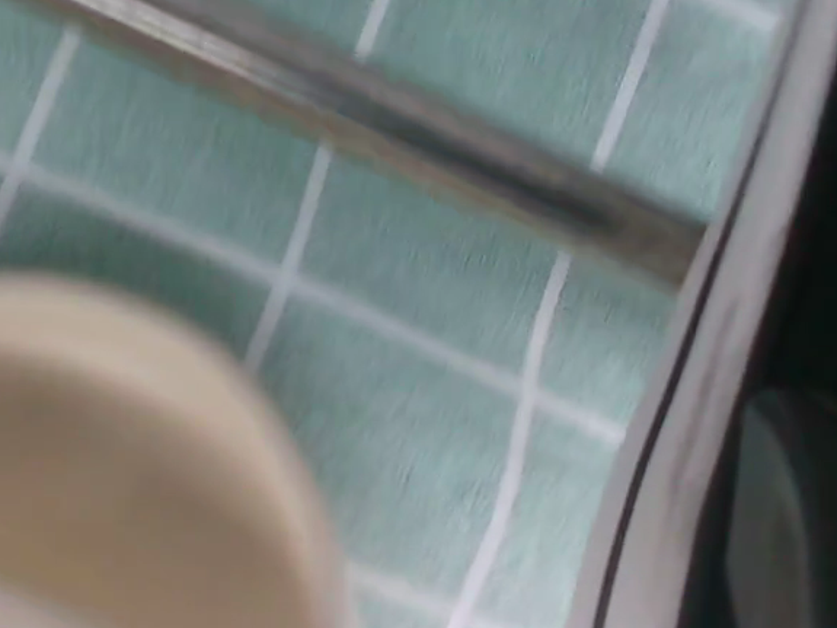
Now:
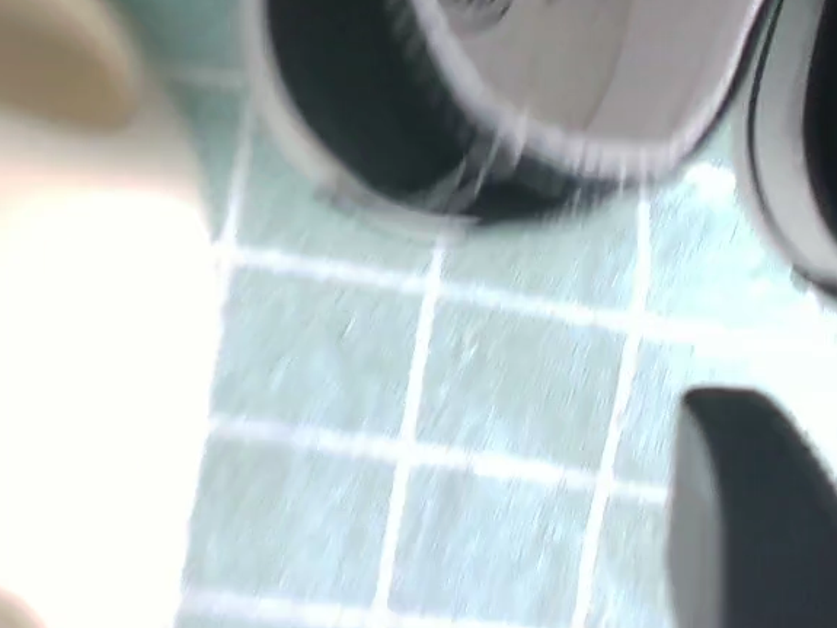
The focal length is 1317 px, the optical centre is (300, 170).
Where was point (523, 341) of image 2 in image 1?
out of view
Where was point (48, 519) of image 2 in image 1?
out of view
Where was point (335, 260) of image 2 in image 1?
out of view
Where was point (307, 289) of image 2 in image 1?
out of view
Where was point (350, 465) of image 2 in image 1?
out of view
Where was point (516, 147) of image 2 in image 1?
out of view
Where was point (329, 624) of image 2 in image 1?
out of view
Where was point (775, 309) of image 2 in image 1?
out of view
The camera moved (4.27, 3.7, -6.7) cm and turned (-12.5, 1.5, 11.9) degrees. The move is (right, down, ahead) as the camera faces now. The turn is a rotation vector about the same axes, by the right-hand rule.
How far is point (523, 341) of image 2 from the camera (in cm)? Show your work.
In image 1: out of view, so can't triangulate
Depth by eye ≈ 29.1 cm
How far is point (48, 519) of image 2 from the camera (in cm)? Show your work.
In image 1: out of view, so can't triangulate
Depth by eye ≈ 22.3 cm
